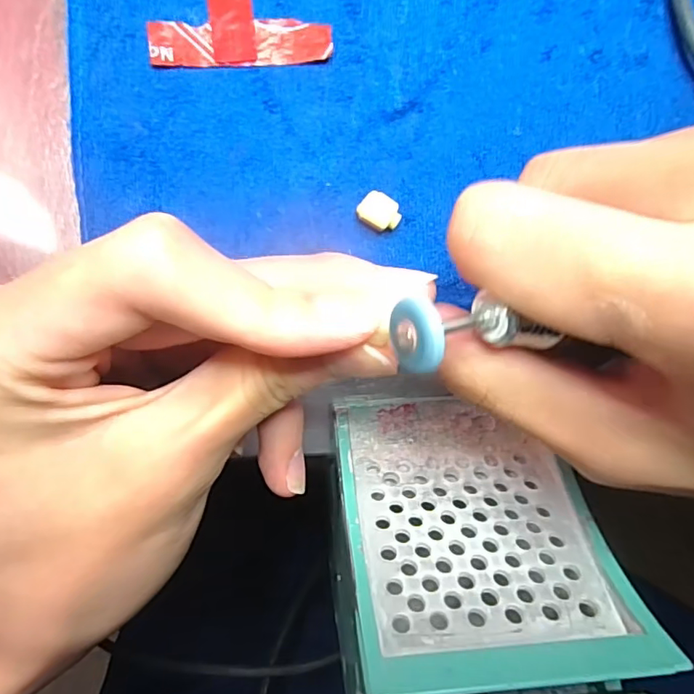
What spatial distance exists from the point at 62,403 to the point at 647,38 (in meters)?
0.217

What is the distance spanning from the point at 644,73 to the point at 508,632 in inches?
7.37

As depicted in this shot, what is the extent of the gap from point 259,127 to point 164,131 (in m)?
0.031

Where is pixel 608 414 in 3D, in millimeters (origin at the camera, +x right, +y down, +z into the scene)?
(55, 15, 114)

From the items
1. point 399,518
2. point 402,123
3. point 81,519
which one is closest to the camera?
point 81,519

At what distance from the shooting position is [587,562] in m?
0.150

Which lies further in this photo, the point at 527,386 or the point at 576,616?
the point at 576,616

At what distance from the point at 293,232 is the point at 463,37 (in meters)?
0.087

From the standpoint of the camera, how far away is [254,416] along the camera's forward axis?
0.122 m

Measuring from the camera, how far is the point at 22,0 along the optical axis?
6.71 inches

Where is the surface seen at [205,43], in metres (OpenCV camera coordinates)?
(-0.046, -0.098, 0.174)

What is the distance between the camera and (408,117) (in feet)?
0.598

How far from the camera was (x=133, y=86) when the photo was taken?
0.567 ft

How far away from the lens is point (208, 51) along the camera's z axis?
0.174 meters

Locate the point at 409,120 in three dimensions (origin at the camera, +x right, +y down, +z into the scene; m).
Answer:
(0.021, -0.076, 0.183)

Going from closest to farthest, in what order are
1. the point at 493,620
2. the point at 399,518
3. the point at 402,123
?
the point at 493,620 < the point at 399,518 < the point at 402,123

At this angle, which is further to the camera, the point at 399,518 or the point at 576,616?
the point at 399,518

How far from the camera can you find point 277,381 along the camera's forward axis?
0.118 m

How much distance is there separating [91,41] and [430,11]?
111mm

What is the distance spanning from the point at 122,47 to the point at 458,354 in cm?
14.9

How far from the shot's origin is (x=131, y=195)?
173 millimetres

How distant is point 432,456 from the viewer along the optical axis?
0.581 ft

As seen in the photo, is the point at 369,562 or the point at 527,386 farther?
the point at 369,562
